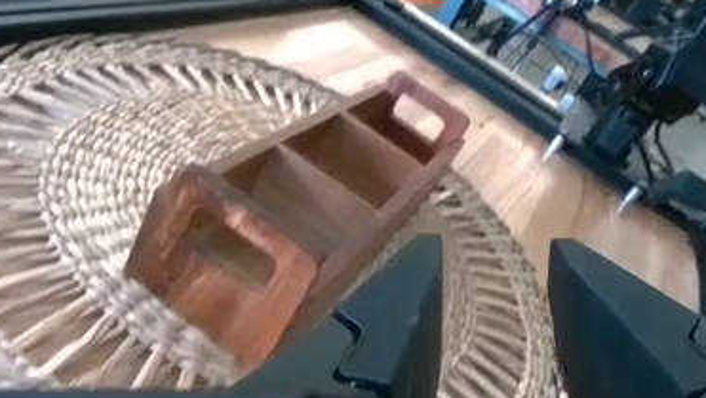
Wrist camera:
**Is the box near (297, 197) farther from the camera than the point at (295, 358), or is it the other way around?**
the box near (297, 197)

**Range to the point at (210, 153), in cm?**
roughly 39.4 cm

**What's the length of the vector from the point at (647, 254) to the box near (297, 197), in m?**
roughly 0.396 m

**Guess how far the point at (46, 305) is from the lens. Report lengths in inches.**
roughly 10.6 in

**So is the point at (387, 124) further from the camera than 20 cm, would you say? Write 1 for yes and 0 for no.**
1

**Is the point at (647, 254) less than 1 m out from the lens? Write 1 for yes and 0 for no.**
1

